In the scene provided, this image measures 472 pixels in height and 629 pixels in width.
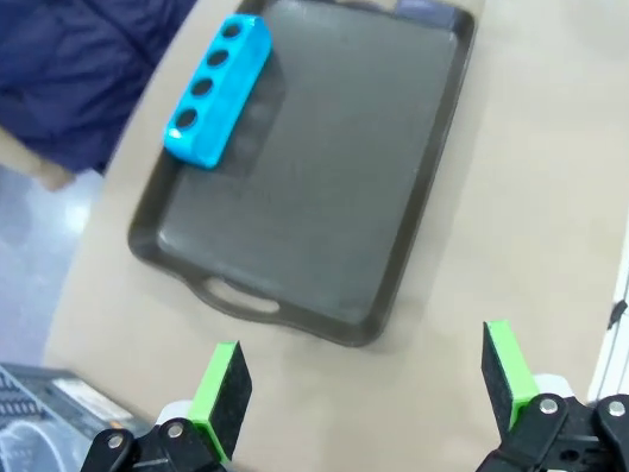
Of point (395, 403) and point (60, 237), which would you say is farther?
point (60, 237)

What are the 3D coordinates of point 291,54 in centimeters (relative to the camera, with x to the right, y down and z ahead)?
(-2.8, -21.5, 48.1)

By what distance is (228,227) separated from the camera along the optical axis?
0.448m

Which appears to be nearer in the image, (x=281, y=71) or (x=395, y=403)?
(x=395, y=403)

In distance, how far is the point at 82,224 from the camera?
159.9cm

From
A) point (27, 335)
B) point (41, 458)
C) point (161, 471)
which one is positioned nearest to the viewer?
point (161, 471)

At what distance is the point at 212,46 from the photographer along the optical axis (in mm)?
436

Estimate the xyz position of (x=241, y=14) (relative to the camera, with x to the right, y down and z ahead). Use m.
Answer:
(-0.084, -0.251, 0.444)

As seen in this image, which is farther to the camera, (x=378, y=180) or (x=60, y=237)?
(x=60, y=237)

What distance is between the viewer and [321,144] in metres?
0.449

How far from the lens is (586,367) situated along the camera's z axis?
13.99 inches

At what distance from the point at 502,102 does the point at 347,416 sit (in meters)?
0.366

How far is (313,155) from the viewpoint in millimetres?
448

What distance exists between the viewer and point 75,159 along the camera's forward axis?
0.623m

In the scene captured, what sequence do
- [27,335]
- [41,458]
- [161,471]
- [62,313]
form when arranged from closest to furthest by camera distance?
[161,471] < [41,458] < [62,313] < [27,335]

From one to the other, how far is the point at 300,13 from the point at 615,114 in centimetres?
40.3

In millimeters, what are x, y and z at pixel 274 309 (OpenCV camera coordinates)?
(-40, 72, 419)

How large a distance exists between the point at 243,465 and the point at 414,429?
0.579ft

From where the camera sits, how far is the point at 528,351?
14.64 inches

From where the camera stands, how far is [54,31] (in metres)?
0.449

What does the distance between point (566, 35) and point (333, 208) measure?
1.201 ft

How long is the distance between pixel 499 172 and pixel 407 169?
0.098 meters

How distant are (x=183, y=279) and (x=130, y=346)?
0.381 ft
